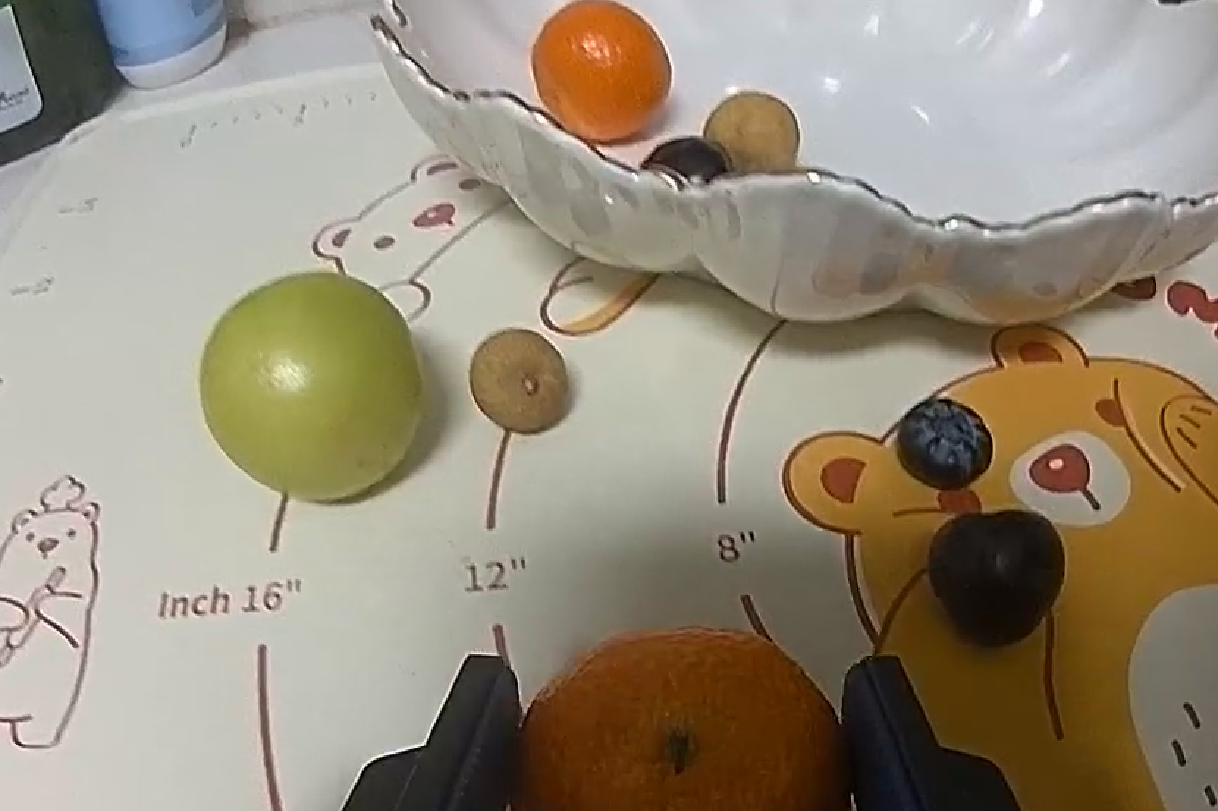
If a scanner bar swept this photo starting at its right side, which would it pass over later, the brown longan at (x=753, y=131) or the dark round fruit at (x=995, y=575)?
A. the dark round fruit B. the brown longan
B
Suppose the image were accidentally flipped horizontally. Would the dark round fruit at (x=995, y=575) then show up to the right or left of the green fruit at (x=310, y=406)?
A. left B. right
A
Which horizontal direction in the image must a gripper holding the blueberry at (x=944, y=436) go to deliver it to the brown longan at (x=753, y=131), left or right?
A. left B. right
A
If air were blown at the blueberry at (x=944, y=436) from the outside inward toward the photo's middle, which way would the blueberry at (x=944, y=436) be pushed, right or left?
A. left B. right
A
If a robot cleared objects in order of distance from the camera, nearest first, would the dark round fruit at (x=995, y=575) be cleared before the brown longan at (x=753, y=131)?
A. no B. yes
B
If a list named the blueberry at (x=944, y=436) as the compact one and the green fruit at (x=310, y=406) as the bulky one, would the list contain an error?
A. no B. yes
A
